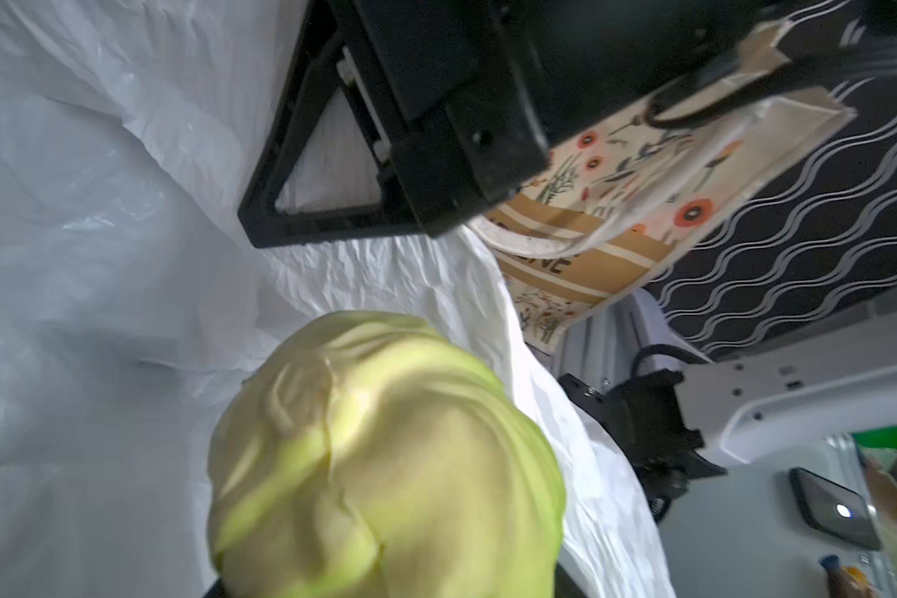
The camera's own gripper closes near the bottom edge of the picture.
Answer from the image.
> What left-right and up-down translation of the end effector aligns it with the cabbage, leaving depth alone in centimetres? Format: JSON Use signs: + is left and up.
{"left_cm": 0, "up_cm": 4}
